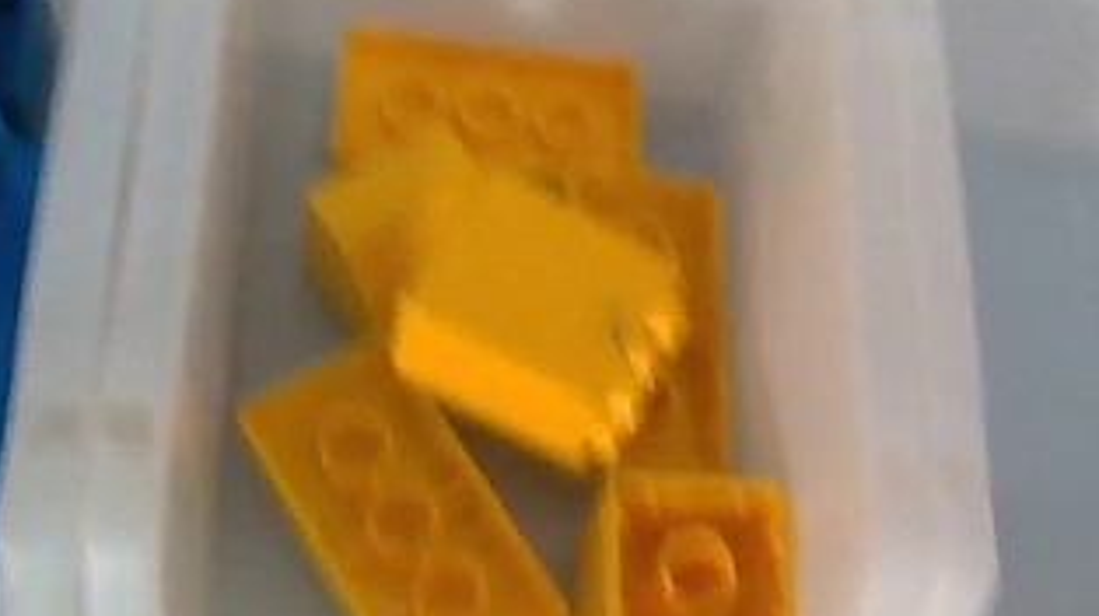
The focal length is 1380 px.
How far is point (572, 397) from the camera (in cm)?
22.9
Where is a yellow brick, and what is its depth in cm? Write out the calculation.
Pixel: (400, 519)
Edges: (319, 575), (477, 472)
Span in the image = sqrt((477 - 319)^2 + (575 - 472)^2) = 189 px
Physical span ≈ 3.4 cm
Distance = focal length * physical span / span in the image = 1380 * 3.4 / 189 = 24.8 cm
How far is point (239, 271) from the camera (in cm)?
26.6
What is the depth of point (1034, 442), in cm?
31.1
